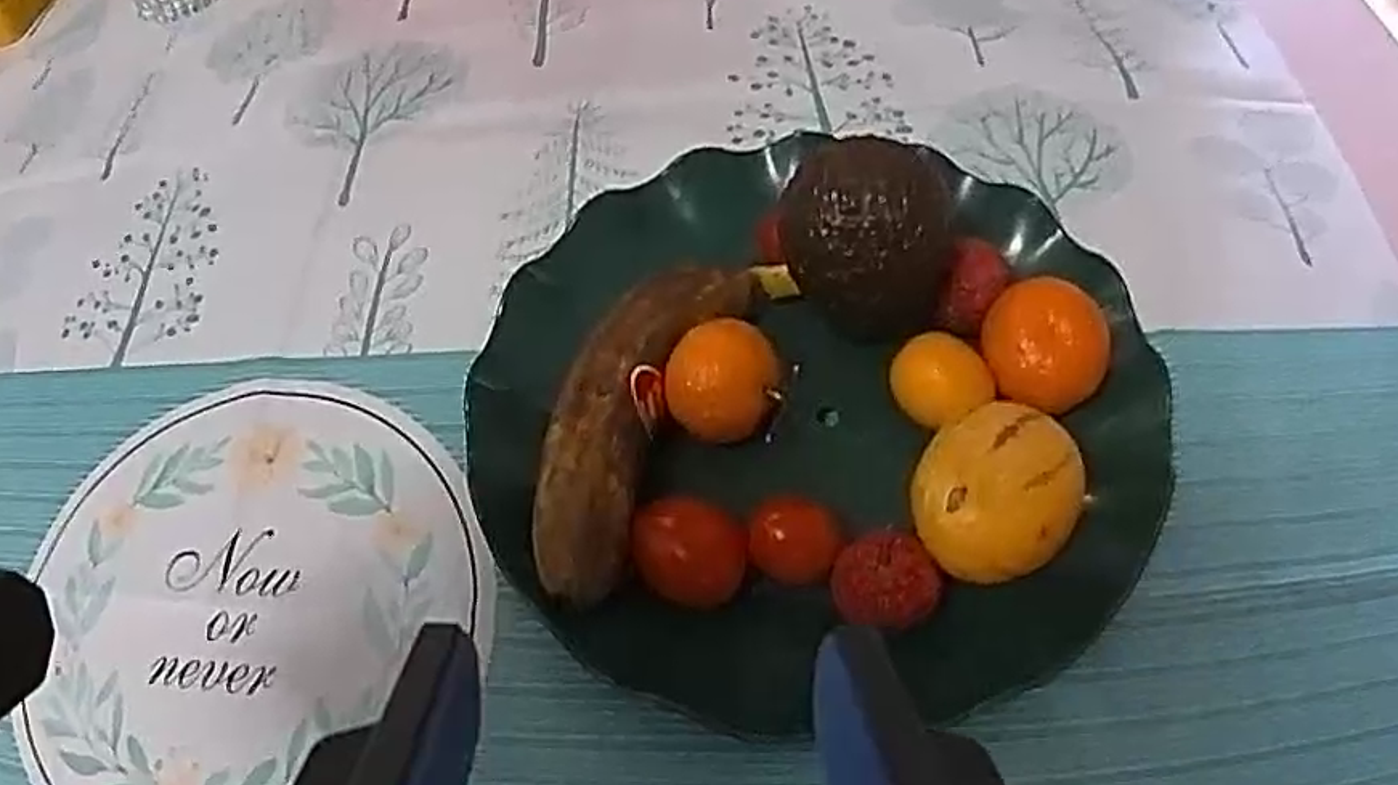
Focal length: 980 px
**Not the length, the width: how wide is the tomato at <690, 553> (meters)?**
About 0.035 m.

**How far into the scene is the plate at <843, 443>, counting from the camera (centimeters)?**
About 32.8 cm.

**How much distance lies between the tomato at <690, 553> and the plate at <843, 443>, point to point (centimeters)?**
About 7.3 cm.

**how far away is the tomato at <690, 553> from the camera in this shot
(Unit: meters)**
About 0.290 m.

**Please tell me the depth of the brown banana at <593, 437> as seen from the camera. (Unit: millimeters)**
About 304 mm.

